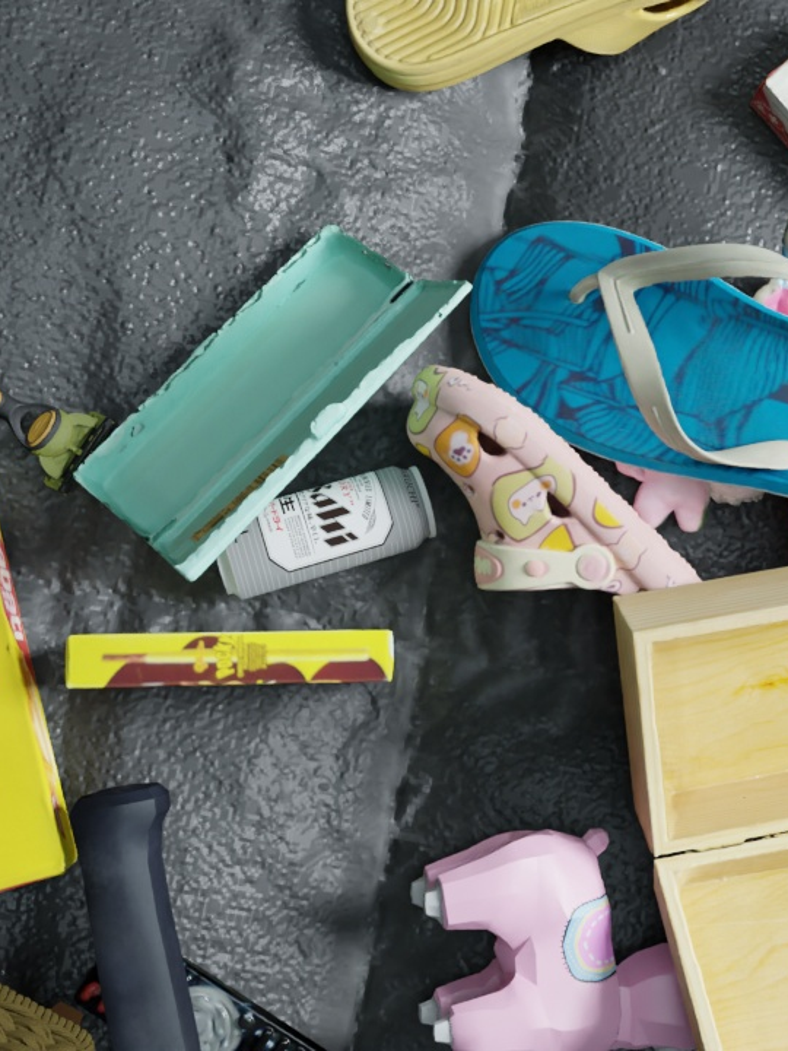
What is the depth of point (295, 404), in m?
0.617
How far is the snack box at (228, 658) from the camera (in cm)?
64.8
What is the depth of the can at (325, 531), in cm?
67.0
